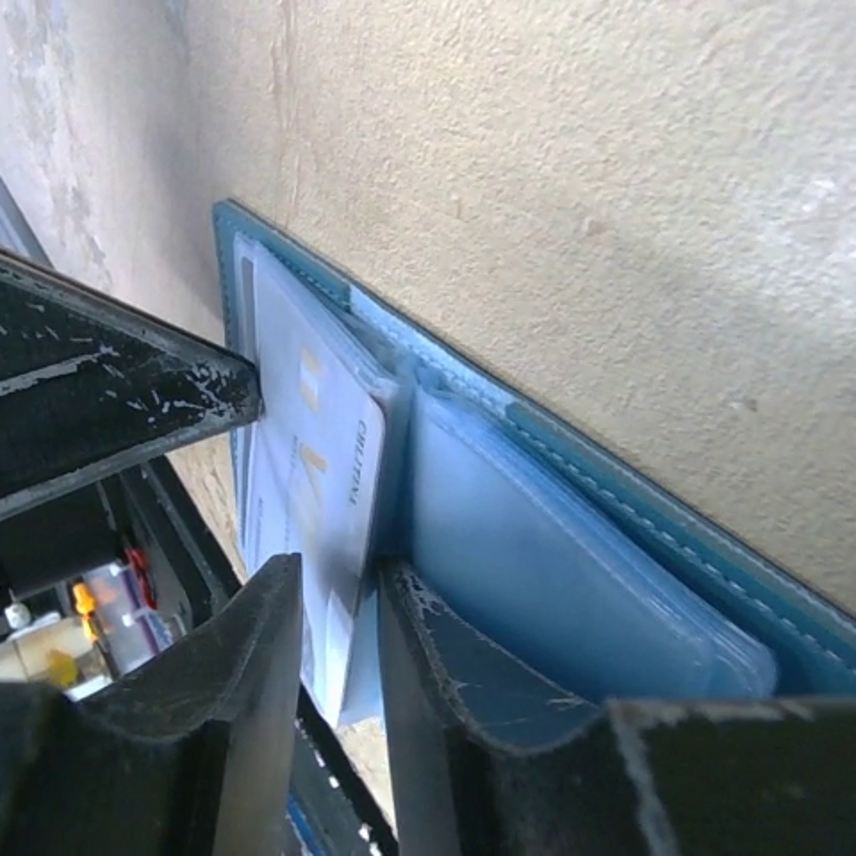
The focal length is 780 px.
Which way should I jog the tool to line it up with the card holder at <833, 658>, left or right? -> Right.
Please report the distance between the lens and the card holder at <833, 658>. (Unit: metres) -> It's roughly 0.076 m from the lens.
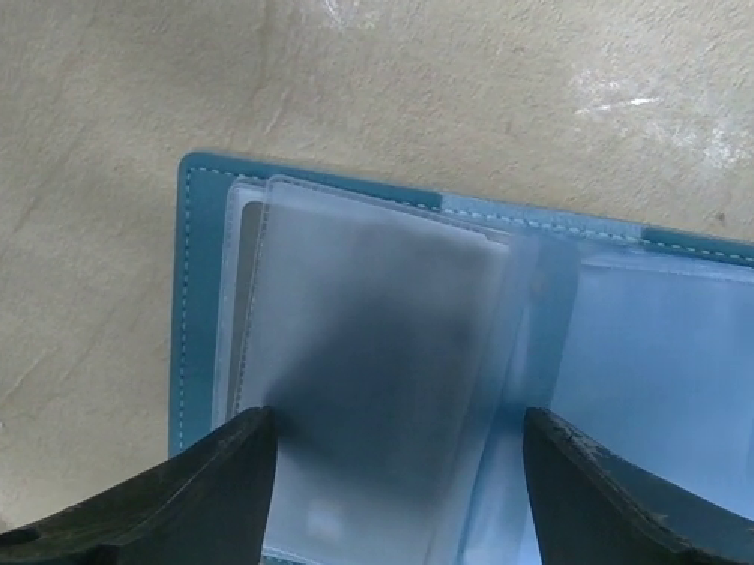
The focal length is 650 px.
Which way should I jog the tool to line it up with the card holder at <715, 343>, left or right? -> Right.
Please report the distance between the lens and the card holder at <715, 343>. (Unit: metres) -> It's roughly 0.135 m from the lens.
